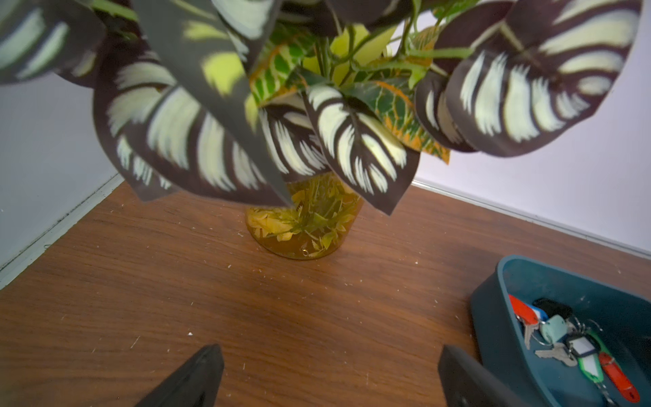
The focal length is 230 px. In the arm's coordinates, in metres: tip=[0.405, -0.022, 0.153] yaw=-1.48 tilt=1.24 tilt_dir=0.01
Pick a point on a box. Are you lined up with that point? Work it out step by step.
Box: pixel (493, 309)
Going straight down, the gripper lands at: (287, 402)
Gap right in the picture ≈ 0.202 m
Gap up in the picture ≈ 0.072 m
Picture right, in the arm's axes = (cos(yaw), sin(yaw)) = (cos(-1.48), sin(-1.48)) = (0.091, -0.996)
Picture up, in the arm's axes = (-sin(yaw), cos(yaw)) = (0.996, 0.091)
Move = gap right · picture right + gap up · picture up = 0.202 · (0.091, -0.996) + 0.072 · (0.996, 0.091) = (0.090, -0.195) m
Target = tip + move = (0.405, -0.022) + (0.090, -0.195) = (0.495, -0.217) m
Length of the move = √(0.090² + (-0.195)²) = 0.215 m
Lined up (within 0.02 m)? 0.215 ≥ 0.02, so no
